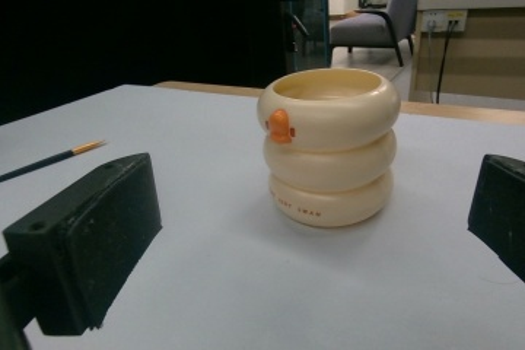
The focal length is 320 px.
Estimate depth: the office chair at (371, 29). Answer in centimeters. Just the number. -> 316
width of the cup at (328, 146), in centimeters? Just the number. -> 9
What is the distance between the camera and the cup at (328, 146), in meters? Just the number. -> 0.20
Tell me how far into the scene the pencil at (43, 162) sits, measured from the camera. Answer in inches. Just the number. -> 15
